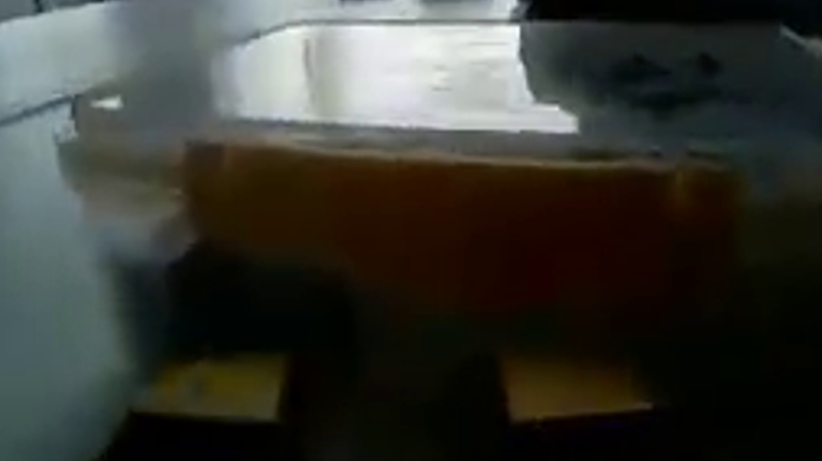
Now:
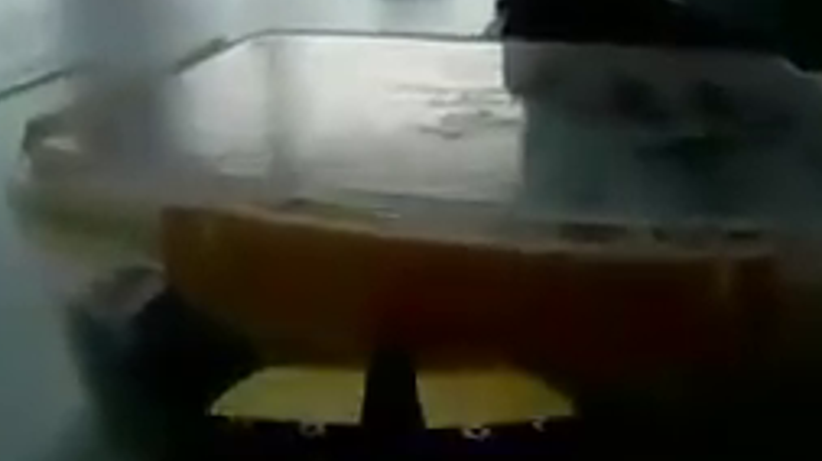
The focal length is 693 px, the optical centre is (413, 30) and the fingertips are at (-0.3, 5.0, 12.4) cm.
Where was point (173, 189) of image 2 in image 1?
[210, 133]
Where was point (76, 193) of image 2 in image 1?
[124, 143]
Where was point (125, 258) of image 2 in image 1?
[164, 201]
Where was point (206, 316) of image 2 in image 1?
[235, 254]
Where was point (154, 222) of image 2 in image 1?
[179, 157]
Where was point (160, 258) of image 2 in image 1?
[185, 192]
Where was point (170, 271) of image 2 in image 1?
[194, 206]
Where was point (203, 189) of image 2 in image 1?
[236, 131]
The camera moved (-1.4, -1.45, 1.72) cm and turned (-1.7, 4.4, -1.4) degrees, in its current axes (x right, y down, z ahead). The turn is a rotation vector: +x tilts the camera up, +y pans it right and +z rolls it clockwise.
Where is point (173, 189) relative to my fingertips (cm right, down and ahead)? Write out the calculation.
Match in image 1: (210, 133)
Lens distortion: large, but it has little effect on this depth
Corrected for the turn = (210, 133) rotated by (1.7, -4.4, 1.4) degrees = (149, 109)
Disparity in y = 109 - 189 = -80 px
Pixels from centre = 109 - 30 = 79 px
Depth = (focal length * move down - pixels from centre * move ahead) / disparity = (693 * (-1.45) - 79 * 1.72) / (-80) = (-1004.85 - 135.88) / (-80) = -1140.73 / (-80) = 14.3 cm
Right of the camera ≈ -5.2 cm
Down from the camera ≈ 3.5 cm
Offset = (right, down, depth) - fingertips = (-5.2, 3.5, 14.3) - (-0.3, 5.0, 12.4) = (-4.9, -1.5, 1.9) cm
Between the fingers? no
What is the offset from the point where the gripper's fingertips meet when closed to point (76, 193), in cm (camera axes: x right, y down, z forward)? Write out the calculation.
Match in image 1: (124, 143)
Lens distortion: too large to triangulate
Depth by eye ≈ 15.2 cm
Right of the camera ≈ -8.3 cm
Down from the camera ≈ 4.0 cm
Offset = (right, down, depth) - fingertips = (-8.3, 4.0, 15.2) - (-0.3, 5.0, 12.4) = (-8.0, -1.0, 2.8) cm
Between the fingers? no
